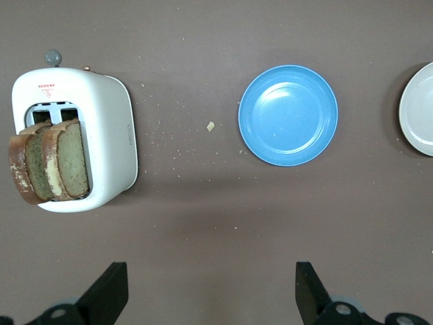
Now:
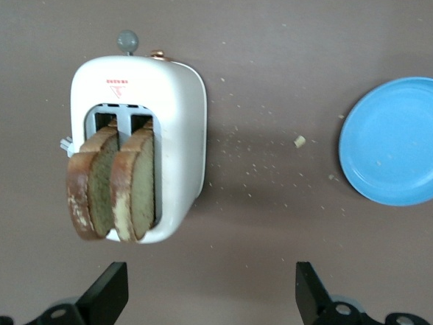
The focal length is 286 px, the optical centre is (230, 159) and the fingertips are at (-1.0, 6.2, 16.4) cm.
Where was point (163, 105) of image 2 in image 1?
[83, 99]
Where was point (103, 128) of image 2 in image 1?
[40, 122]
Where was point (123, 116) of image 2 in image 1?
[54, 112]
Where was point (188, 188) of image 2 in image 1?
[116, 164]
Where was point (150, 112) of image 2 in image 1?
[74, 106]
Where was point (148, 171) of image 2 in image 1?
[76, 148]
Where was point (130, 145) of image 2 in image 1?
[58, 127]
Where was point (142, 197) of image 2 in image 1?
[73, 167]
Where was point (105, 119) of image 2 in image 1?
[43, 118]
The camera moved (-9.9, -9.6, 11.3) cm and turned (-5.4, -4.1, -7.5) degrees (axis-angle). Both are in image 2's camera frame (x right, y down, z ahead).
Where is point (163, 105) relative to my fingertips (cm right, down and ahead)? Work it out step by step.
Same point in image 1: (83, 99)
Lens distortion: small
Without the rotation = (83, 99) rotated by (5.4, 4.1, 7.5) degrees = (115, 55)
Disparity in y = 55 - 105 = -50 px
Pixels from centre = 55 - 159 = -104 px
Depth = (focal length * move down - pixels from centre * move ahead) / disparity = (286 * (-9.6) - (-104) * 11.3) / (-50) = (-2745.6 - (-1175.2)) / (-50) = -1570.4 / (-50) = 31.4 cm
Right of the camera = (x - centre x) * depth / focal length = (163 - 230) * 31.4 / 286 = -7.4 cm
Down from the camera = (y - centre y) * depth / focal length = (105 - 159) * 31.4 / 286 = -5.9 cm
Offset = (right, down, depth) - fingertips = (-7.4, -5.9, 31.4) - (-1.0, 6.2, 16.4) = (-6.4, -12.1, 15.0) cm
Would closing now pinch that exact spot? no
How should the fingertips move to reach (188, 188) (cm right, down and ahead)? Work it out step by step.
Same point in image 1: (116, 164)
Lens distortion: small
Without the rotation = (116, 164) rotated by (5.4, 4.1, 7.5) degrees = (141, 124)
Disparity in y = 124 - 188 = -64 px
Pixels from centre = 124 - 159 = -35 px
Depth = (focal length * move down - pixels from centre * move ahead) / disparity = (286 * (-9.6) - (-35) * 11.3) / (-64) = (-2745.6 - (-395.5)) / (-64) = -2350.1 / (-64) = 36.7 cm
Right of the camera = (x - centre x) * depth / focal length = (188 - 230) * 36.7 / 286 = -5.4 cm
Down from the camera = (y - centre y) * depth / focal length = (188 - 159) * 36.7 / 286 = 3.7 cm
Offset = (right, down, depth) - fingertips = (-5.4, 3.7, 36.7) - (-1.0, 6.2, 16.4) = (-4.4, -2.5, 20.3) cm
Would closing now pinch that exact spot? no
